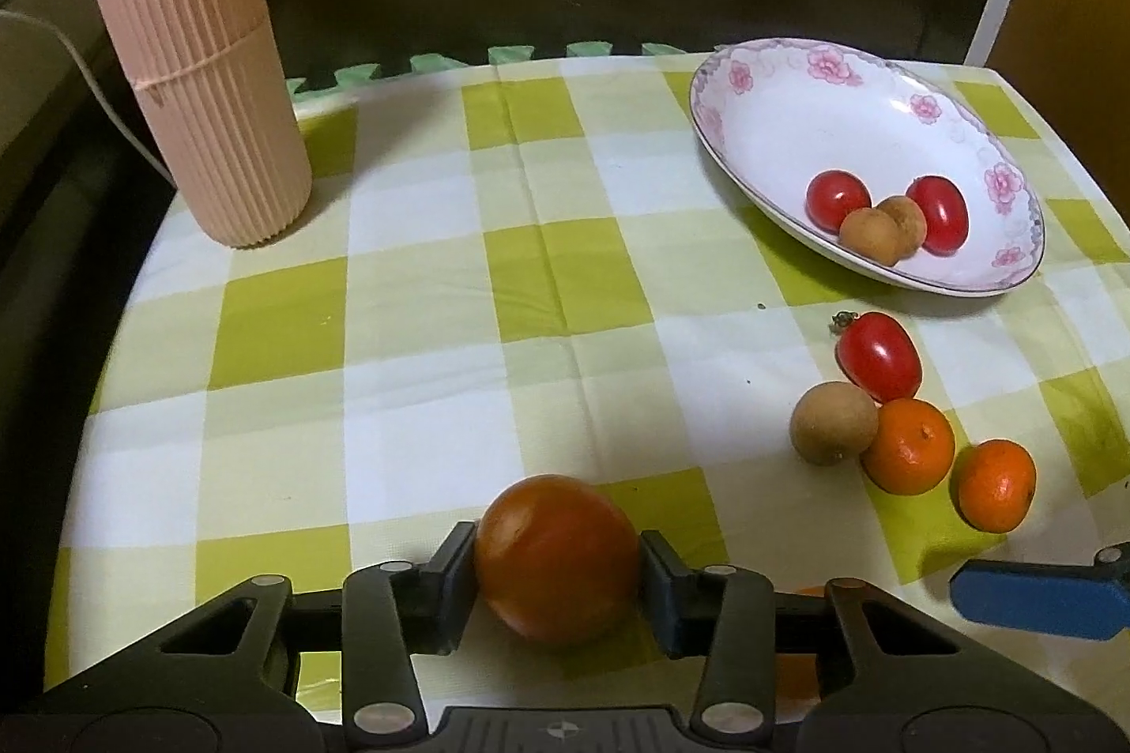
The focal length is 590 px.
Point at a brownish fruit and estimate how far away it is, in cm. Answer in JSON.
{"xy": [556, 552], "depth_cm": 12.5}
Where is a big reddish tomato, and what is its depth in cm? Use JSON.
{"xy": [943, 203], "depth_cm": 20.5}
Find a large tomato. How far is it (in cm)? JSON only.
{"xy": [877, 356], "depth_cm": 18.4}
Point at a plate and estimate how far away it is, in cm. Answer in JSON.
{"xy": [785, 111], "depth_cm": 26.3}
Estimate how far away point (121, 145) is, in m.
0.23
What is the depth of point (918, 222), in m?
0.20
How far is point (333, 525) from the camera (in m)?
0.17
